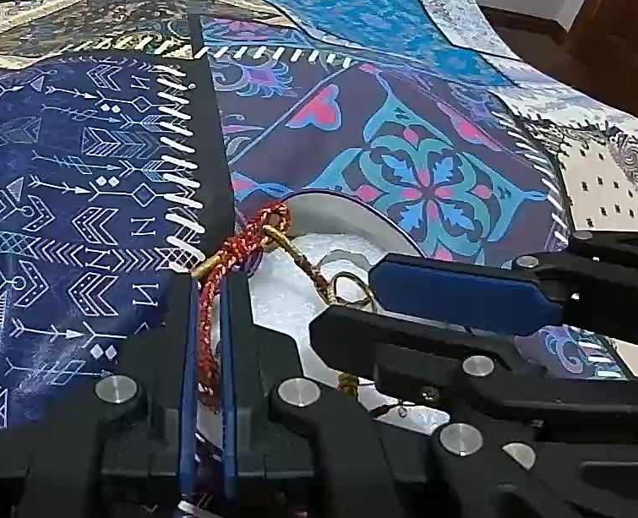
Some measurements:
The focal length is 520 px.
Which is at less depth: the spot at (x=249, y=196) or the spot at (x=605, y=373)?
The closer one is the spot at (x=249, y=196).
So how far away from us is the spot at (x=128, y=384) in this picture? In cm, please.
Roughly 8.0 cm.
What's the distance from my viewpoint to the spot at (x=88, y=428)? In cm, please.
About 7.0 cm.
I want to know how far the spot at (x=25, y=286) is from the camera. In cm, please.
I'd say 14.4 cm.
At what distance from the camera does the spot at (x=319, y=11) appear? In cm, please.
The camera is 45.8 cm from the spot at (x=319, y=11).
